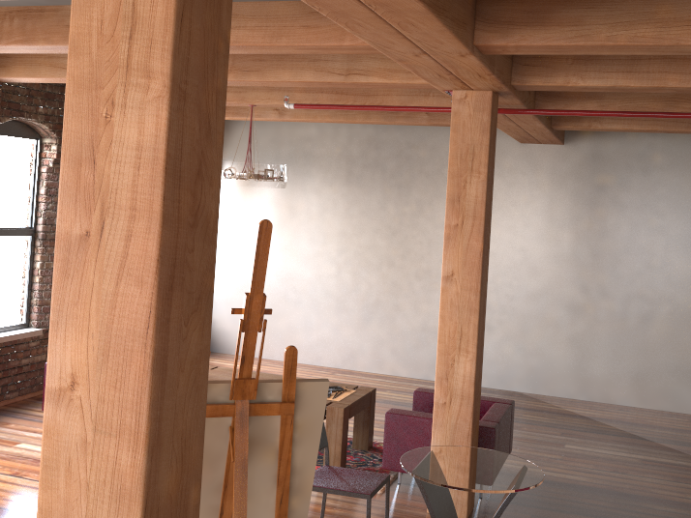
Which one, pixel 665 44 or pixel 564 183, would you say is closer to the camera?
pixel 665 44

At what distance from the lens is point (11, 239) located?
8.70 metres

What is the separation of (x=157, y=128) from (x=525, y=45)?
3.08 m

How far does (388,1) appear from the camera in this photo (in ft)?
11.8

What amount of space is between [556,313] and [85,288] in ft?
30.0

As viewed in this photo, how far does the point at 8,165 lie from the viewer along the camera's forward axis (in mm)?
8577

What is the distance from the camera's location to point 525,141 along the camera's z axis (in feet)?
33.8

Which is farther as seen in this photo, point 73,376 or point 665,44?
point 665,44

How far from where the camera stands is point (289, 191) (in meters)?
11.7

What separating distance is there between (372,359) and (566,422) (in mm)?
2895

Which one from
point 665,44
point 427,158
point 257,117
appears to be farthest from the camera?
point 427,158

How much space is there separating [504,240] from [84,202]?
9092mm

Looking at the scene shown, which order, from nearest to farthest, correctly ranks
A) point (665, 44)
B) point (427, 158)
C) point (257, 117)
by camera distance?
point (665, 44) < point (257, 117) < point (427, 158)

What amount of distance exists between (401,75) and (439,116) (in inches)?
117

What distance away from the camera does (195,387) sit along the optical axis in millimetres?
2212

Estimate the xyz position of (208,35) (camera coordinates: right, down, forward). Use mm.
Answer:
(-343, -560, 2107)

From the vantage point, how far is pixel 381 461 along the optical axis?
749 centimetres

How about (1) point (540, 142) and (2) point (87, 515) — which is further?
(1) point (540, 142)

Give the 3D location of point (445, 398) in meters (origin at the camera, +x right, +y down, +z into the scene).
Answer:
(0.72, 1.00, 6.29)

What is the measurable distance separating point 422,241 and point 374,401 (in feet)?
12.0

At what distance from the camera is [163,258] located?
200 cm

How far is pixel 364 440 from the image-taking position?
7776mm

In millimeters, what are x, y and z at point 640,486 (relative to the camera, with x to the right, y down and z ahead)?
(2453, 1887, 7326)
